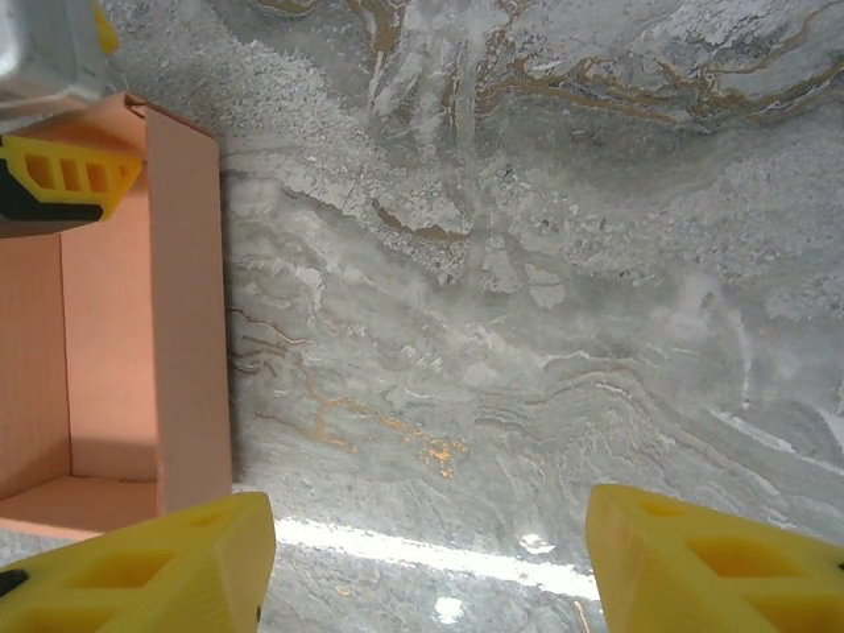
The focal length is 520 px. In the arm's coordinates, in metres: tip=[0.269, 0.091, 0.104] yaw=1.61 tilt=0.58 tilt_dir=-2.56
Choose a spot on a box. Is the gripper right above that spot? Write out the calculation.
Box: pixel (115, 441)
Spot straight below the gripper: (513, 428)
Error right in the image ≈ -0.176 m
Error up in the image ≈ -0.010 m
Image right, in the arm's axes = (cos(yaw), sin(yaw)) = (cos(1.61), sin(1.61)) = (-0.039, 0.999)
Image up, in the arm's axes = (-sin(yaw), cos(yaw)) = (-0.999, -0.039)
Move = error right × image right + error up × image up = -0.176 × (-0.039, 0.999) + (-0.010) × (-0.999, -0.039) = (0.017, -0.175) m
Goal = tip + move = (0.269, 0.091) + (0.017, -0.175) = (0.286, -0.084) m
Length of the move = √(0.017² + (-0.175)²) = 0.176 m
Lined up (within 0.02 m)? 0.176 ≥ 0.02, so no
